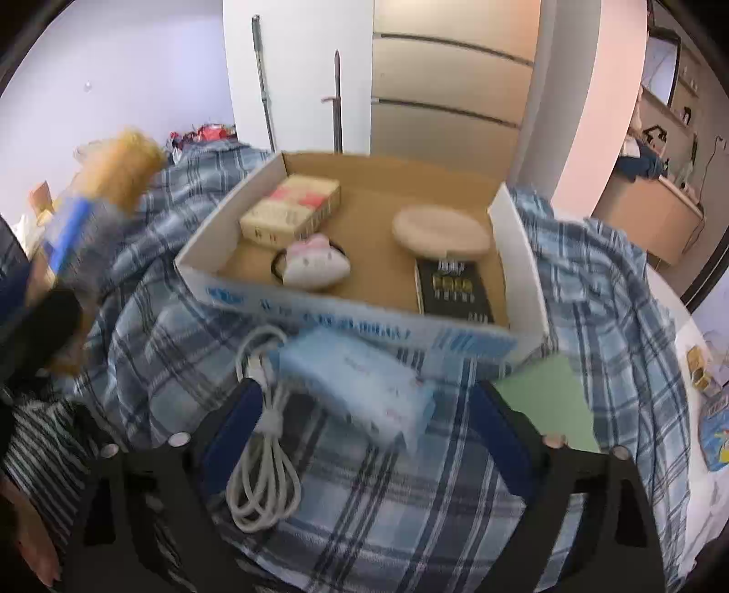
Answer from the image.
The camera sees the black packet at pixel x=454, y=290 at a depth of 17.6 centimetres.
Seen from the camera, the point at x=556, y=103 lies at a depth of 77.0 centimetres.
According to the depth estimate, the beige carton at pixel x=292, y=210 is 21.7 centimetres from the camera.
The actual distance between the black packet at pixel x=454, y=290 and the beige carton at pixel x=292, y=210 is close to 14.2 centimetres.
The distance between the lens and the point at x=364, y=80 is 106.5 centimetres.
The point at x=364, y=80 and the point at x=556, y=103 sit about 92.8 centimetres from each other.
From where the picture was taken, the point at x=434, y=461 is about 13.0 centimetres away.
